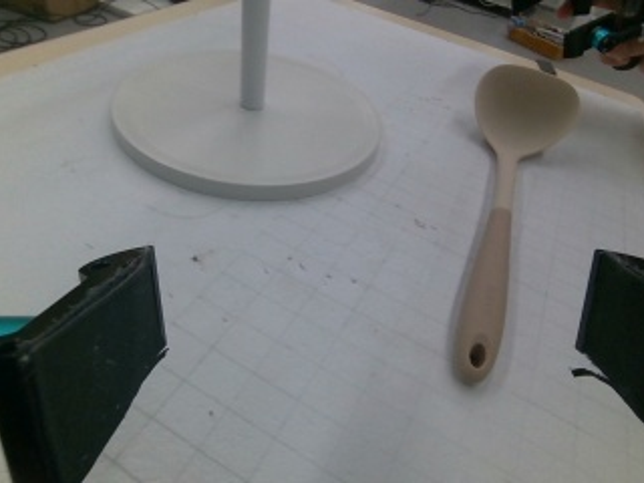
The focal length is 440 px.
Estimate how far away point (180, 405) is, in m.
0.183
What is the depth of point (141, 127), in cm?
30.4
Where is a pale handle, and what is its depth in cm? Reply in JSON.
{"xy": [484, 296], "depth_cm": 23.7}
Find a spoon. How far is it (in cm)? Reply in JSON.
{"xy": [526, 101], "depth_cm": 38.3}
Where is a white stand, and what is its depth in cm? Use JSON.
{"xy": [244, 149], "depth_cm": 30.5}
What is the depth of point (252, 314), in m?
0.222
